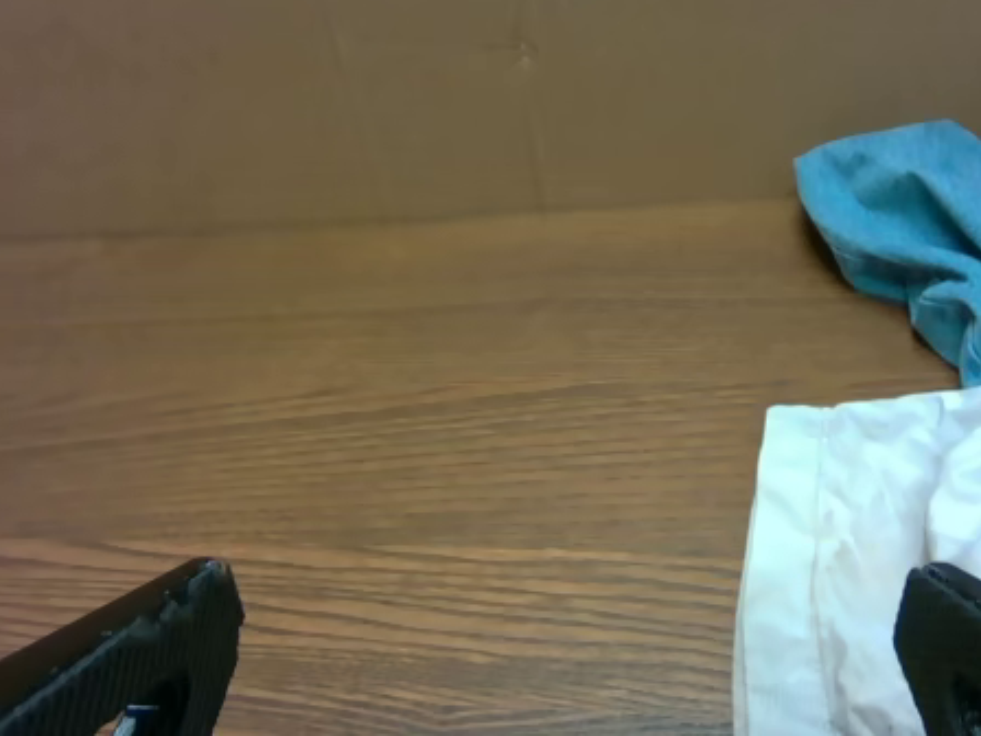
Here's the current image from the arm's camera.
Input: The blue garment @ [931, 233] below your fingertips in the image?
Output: No
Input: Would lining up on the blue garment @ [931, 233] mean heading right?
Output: Yes
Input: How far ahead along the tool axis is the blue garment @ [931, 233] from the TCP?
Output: 14.0 inches
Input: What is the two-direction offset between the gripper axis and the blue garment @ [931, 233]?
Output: Right by 8.8 inches and down by 2.0 inches
